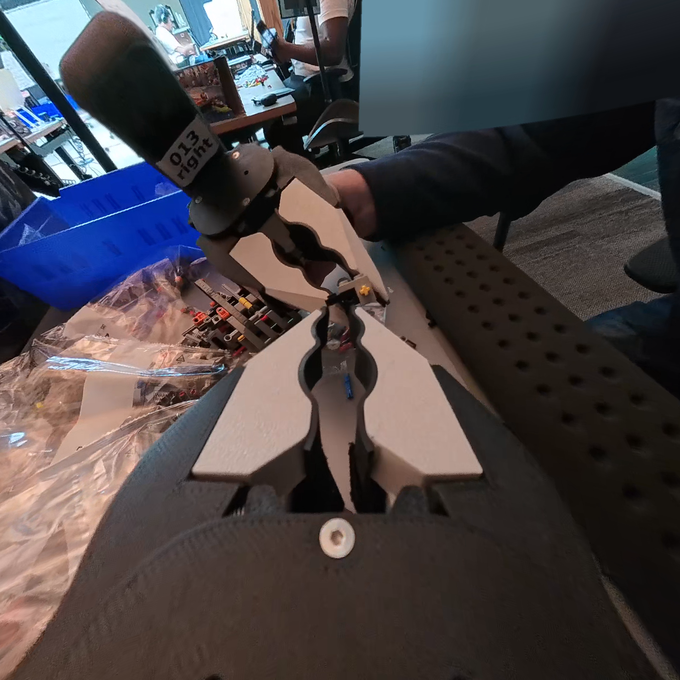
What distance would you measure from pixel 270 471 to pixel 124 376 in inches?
10.22

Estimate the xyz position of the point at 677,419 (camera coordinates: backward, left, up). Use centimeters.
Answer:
(-16.9, -19.9, -4.7)

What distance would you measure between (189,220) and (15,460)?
25.3 centimetres

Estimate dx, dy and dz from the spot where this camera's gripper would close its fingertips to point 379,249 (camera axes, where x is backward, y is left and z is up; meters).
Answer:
(-0.220, -0.052, 0.103)

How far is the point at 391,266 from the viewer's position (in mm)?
345

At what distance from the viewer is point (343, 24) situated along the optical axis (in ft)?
4.596

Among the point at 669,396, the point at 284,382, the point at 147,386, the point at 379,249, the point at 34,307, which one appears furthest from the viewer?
the point at 34,307

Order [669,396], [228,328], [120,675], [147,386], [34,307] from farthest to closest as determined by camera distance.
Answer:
[34,307], [228,328], [147,386], [669,396], [120,675]

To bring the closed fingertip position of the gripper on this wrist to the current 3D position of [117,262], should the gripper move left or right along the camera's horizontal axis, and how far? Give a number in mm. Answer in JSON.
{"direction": "left", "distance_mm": 308}

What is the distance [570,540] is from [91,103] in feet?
0.727

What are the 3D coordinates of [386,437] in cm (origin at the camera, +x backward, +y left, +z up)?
(-7.1, -1.2, -2.4)

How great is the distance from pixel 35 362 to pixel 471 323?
44.1cm

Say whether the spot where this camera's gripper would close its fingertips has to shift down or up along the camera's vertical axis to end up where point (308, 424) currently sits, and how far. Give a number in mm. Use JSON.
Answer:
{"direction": "down", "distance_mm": 37}

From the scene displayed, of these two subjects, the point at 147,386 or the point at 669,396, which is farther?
the point at 147,386

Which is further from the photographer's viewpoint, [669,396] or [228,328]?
[228,328]

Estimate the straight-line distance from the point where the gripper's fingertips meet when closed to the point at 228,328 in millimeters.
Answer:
200

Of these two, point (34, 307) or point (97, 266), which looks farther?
point (34, 307)

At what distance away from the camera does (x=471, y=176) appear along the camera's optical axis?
307 millimetres

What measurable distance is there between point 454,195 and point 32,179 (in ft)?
10.625

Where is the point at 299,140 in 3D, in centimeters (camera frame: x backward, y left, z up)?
(-153.4, 21.8, 107.3)

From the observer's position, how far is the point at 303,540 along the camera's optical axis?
49 millimetres

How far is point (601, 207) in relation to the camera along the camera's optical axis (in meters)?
1.457

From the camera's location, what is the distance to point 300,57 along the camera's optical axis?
1473mm

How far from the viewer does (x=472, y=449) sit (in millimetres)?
68

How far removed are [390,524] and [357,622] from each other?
14 mm

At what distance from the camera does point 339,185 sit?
28.3 centimetres

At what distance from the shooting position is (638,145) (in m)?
0.281
